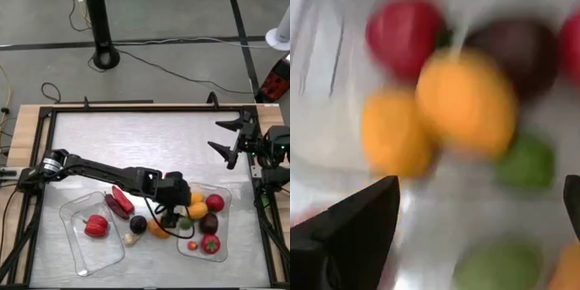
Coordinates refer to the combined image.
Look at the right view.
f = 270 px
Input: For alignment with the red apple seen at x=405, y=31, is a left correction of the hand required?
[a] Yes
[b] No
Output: [a] Yes
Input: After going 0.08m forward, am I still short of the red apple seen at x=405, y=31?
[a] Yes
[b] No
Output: [a] Yes
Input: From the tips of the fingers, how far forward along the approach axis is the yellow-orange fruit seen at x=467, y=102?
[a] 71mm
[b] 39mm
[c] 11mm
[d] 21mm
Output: [a] 71mm
